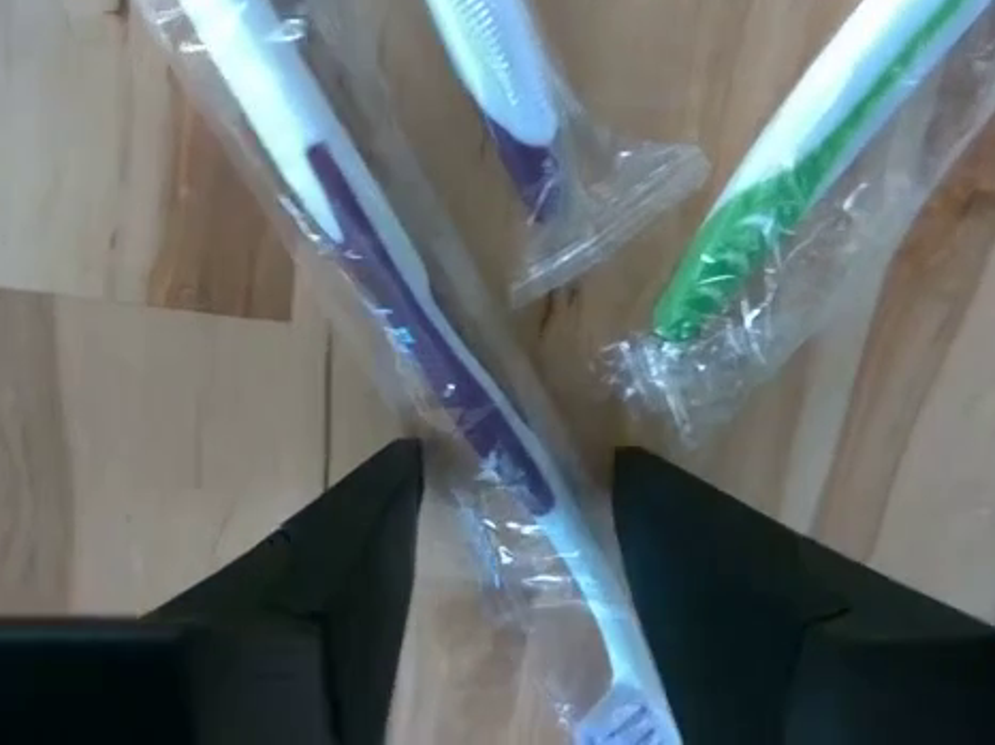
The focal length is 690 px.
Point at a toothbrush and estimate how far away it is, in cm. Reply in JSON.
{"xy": [910, 20], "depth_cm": 8.1}
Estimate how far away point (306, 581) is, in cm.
6.5
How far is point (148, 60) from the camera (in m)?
0.082
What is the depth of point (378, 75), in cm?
8.3
